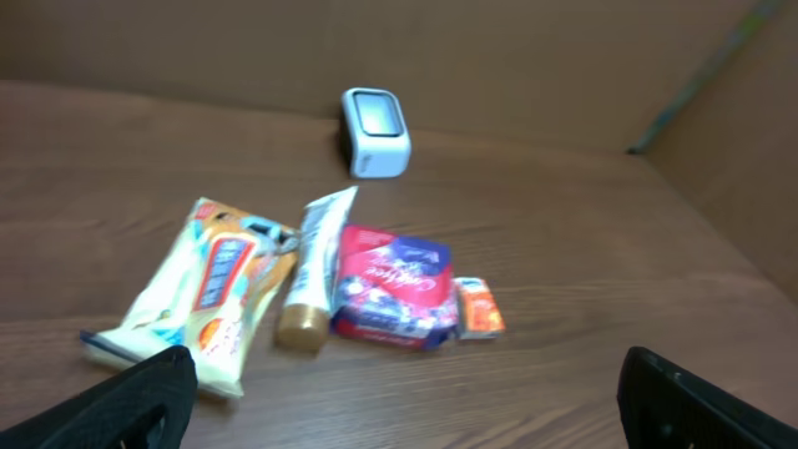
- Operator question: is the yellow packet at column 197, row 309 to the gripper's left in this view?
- yes
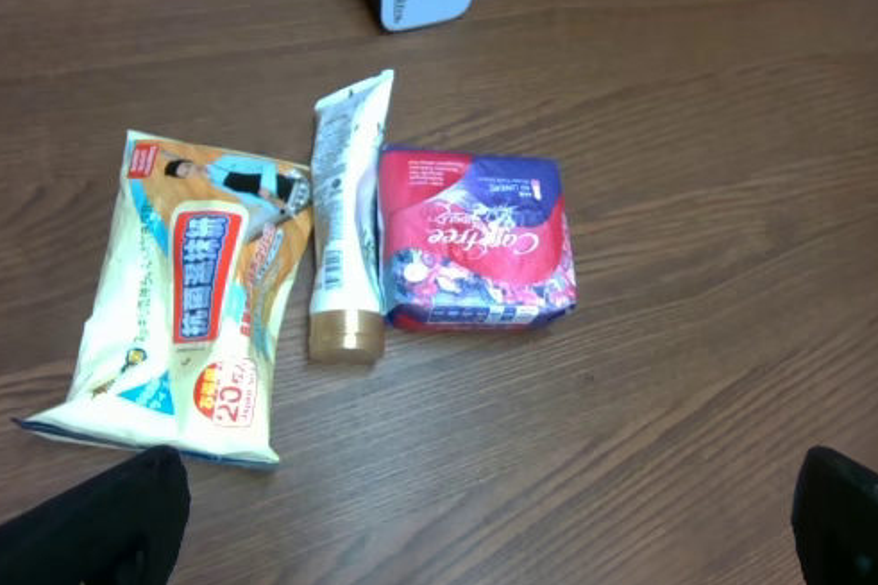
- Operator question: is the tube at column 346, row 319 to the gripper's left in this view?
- yes
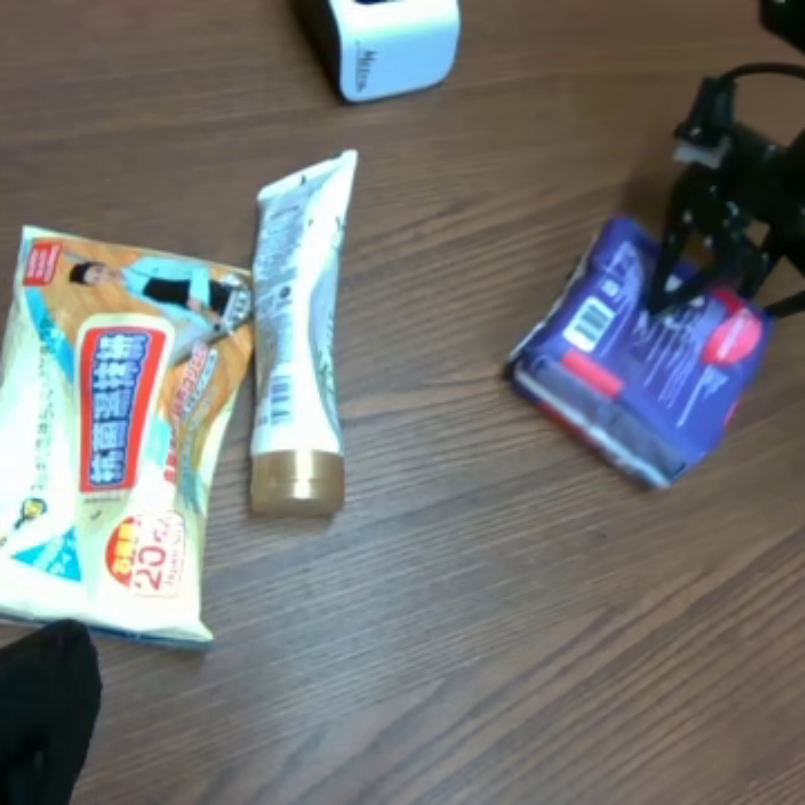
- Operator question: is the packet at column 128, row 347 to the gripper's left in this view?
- yes
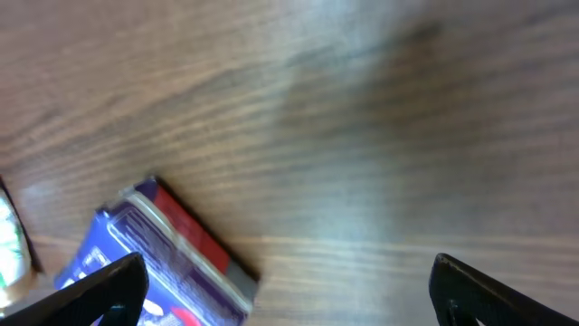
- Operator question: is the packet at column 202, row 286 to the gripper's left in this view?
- yes
